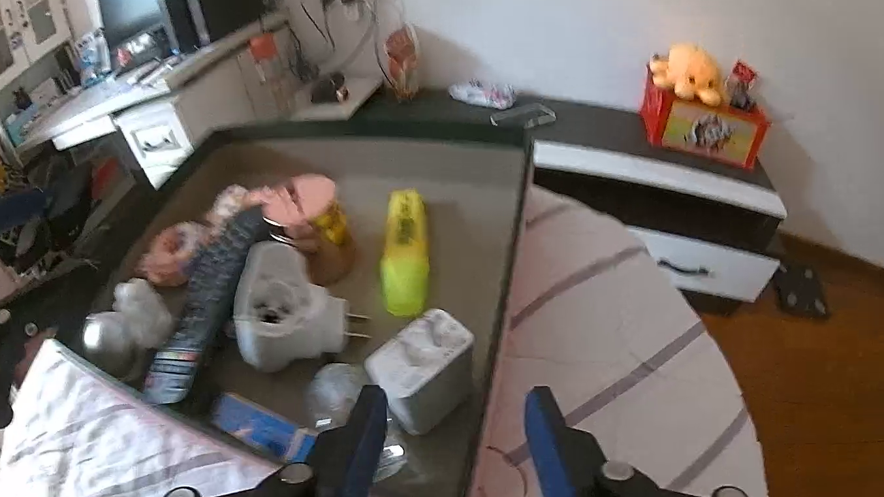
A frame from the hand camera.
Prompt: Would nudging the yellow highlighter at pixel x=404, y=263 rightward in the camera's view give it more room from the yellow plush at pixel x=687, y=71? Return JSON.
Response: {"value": "no"}

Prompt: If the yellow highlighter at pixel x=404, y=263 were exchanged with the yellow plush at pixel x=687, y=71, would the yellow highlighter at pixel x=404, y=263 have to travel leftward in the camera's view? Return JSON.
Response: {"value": "no"}

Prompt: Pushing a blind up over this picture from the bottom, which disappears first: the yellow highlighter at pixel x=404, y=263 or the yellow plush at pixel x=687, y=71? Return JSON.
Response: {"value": "the yellow highlighter"}

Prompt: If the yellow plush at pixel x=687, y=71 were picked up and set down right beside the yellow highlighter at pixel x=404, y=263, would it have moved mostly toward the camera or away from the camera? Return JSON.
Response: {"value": "toward the camera"}

